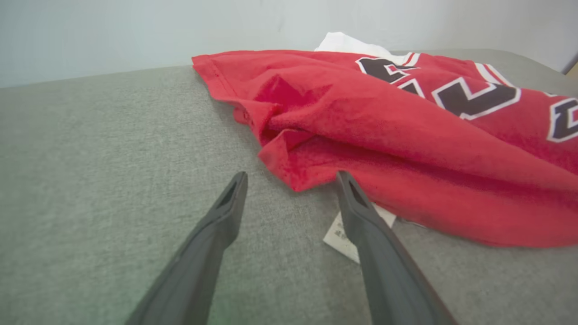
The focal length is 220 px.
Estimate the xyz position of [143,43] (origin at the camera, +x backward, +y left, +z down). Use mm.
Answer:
(-319, 219, -195)

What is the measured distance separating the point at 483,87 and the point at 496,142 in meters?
0.06

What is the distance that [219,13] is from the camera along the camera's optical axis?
0.33 m

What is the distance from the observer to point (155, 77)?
0.660 feet

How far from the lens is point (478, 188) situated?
0.12 meters

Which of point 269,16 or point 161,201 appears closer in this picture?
point 161,201

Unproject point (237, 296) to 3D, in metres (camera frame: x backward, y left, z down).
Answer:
(-0.088, 0.021, 0.050)

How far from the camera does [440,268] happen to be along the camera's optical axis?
0.340 ft

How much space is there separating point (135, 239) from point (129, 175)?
41mm

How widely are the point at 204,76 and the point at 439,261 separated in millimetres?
216

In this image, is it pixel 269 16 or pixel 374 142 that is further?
pixel 269 16

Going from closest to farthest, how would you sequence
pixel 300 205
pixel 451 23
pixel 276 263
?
1. pixel 276 263
2. pixel 300 205
3. pixel 451 23

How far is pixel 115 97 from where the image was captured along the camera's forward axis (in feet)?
0.56

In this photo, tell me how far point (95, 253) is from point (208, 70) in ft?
0.54

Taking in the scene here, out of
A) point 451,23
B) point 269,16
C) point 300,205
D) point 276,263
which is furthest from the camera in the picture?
point 451,23

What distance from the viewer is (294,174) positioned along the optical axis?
0.400 ft

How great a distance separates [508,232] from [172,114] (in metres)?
0.22

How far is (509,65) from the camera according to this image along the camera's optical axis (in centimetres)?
34.8

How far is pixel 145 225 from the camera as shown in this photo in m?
0.10

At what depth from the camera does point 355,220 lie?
82 millimetres

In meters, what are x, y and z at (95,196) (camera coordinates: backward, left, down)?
(-0.109, 0.099, 0.012)

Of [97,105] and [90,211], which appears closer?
[90,211]

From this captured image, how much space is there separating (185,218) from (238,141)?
2.35 inches
